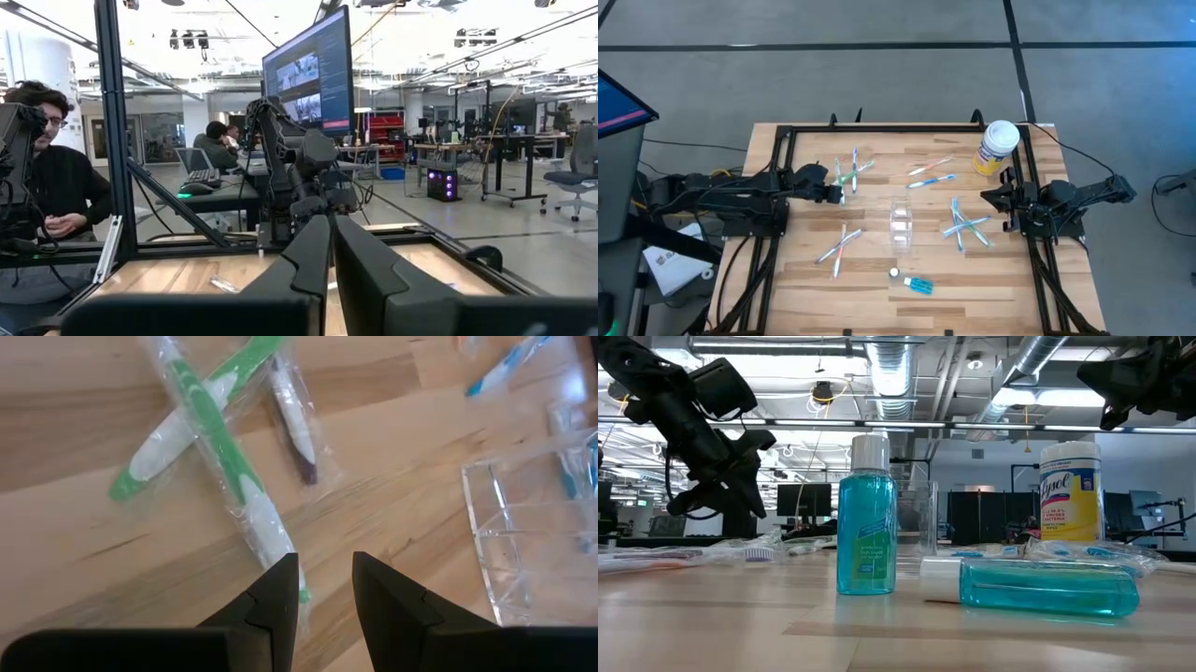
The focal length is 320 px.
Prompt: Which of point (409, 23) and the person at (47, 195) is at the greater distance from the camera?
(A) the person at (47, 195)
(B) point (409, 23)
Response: B

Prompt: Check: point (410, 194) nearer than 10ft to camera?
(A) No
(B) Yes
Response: A

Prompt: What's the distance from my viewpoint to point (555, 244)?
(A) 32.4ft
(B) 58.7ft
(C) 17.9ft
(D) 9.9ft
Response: D

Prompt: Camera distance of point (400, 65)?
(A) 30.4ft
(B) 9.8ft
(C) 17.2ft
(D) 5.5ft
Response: C

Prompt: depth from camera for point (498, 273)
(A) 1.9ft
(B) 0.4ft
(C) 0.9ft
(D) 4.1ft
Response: A

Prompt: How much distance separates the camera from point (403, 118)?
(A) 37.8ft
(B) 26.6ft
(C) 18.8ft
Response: C

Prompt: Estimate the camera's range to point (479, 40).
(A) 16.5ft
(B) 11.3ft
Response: A

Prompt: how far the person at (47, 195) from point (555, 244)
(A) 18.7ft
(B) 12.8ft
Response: B

